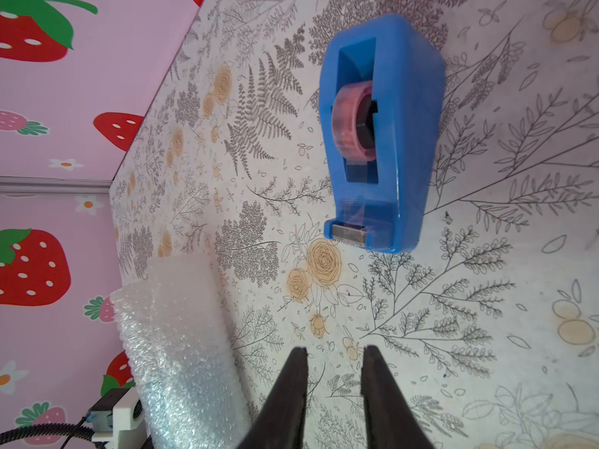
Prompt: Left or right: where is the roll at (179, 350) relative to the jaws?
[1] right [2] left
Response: 2

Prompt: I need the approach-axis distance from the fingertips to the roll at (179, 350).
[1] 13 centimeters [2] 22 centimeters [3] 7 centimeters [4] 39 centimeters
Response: 1

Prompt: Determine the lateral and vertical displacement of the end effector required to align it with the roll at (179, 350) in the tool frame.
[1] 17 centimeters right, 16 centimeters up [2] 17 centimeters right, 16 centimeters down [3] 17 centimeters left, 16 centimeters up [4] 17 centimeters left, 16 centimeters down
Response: 4

